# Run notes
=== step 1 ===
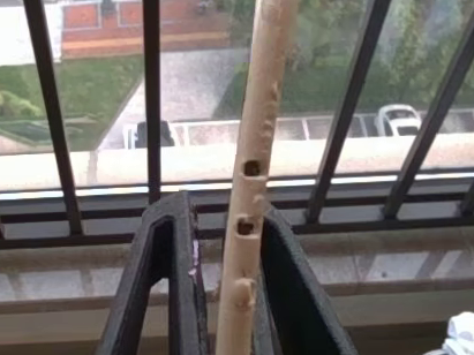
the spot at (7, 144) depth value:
108 centimetres
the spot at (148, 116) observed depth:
103 centimetres
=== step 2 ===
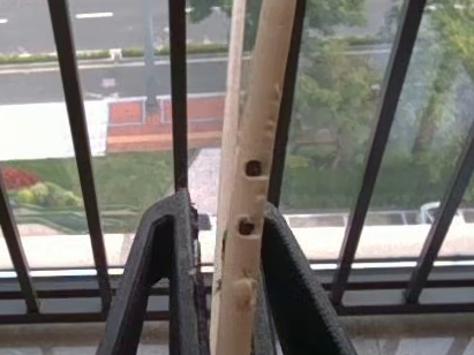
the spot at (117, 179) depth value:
109 centimetres
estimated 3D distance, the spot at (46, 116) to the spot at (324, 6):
38 centimetres
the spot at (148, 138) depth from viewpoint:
103 centimetres
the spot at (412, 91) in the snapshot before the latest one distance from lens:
109 centimetres
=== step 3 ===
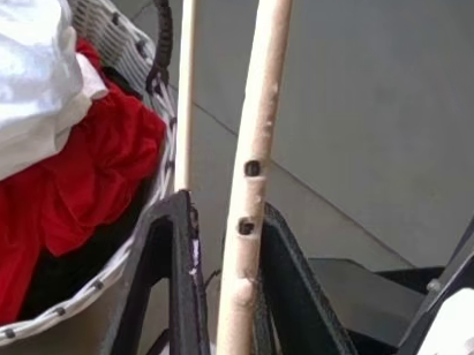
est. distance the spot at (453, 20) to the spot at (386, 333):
88 centimetres
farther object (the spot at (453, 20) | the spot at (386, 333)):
the spot at (453, 20)
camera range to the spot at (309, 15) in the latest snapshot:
135 centimetres
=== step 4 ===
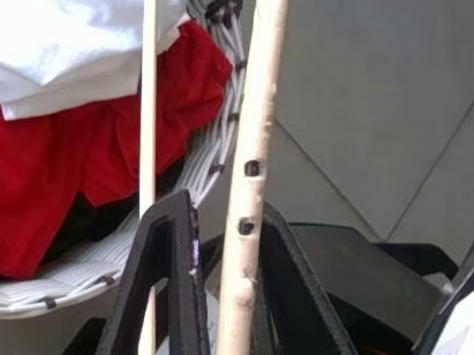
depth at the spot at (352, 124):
120 centimetres
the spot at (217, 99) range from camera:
59 centimetres
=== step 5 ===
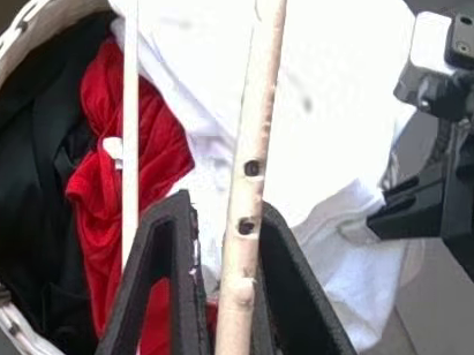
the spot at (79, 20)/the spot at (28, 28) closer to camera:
the spot at (28, 28)
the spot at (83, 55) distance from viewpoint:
65 centimetres
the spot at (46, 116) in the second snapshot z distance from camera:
99 centimetres
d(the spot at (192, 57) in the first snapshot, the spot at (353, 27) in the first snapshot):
20 centimetres
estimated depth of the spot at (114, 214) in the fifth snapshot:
56 centimetres
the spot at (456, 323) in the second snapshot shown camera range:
140 centimetres
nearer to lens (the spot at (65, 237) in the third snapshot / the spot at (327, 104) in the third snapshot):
the spot at (65, 237) in the third snapshot
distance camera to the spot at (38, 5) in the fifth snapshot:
57 centimetres
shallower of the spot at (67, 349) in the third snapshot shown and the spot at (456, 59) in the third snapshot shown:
the spot at (67, 349) in the third snapshot shown
